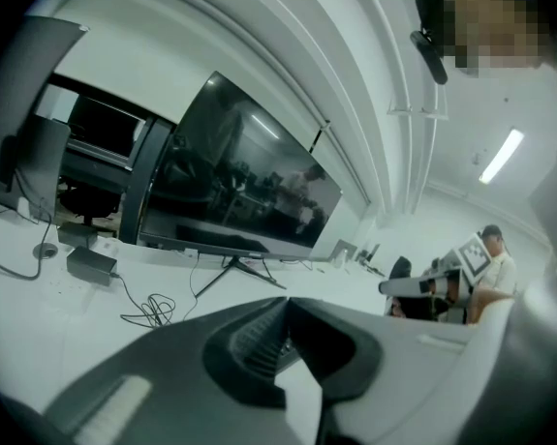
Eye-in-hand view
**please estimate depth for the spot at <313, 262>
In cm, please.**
Approximately 108 cm.

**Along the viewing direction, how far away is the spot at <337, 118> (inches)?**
Approximately 35 in.

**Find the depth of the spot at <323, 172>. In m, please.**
Approximately 0.50 m.

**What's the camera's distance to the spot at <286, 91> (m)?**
Approximately 0.72 m.

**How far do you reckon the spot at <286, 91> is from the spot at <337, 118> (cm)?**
Approximately 41 cm.

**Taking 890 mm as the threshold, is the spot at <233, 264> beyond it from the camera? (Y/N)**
N.

